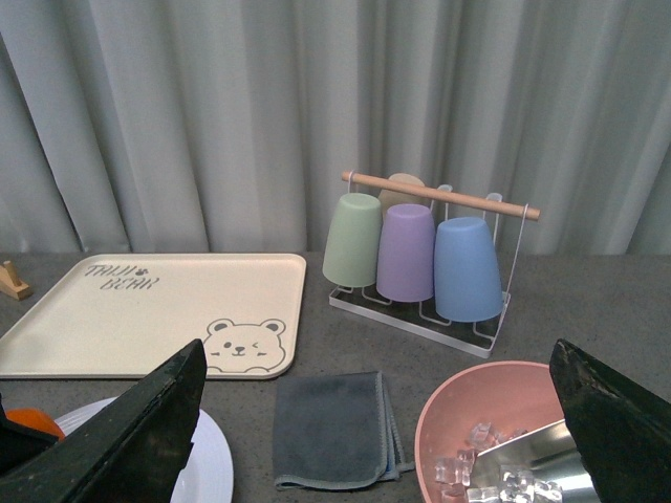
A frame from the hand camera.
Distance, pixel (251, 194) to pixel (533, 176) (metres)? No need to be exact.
About 0.47 metres apart.
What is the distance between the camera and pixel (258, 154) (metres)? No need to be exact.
Close to 0.65 metres.
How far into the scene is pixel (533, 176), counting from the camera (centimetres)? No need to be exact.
70 centimetres from the camera.
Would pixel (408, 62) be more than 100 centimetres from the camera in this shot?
no
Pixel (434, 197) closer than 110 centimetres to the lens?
yes
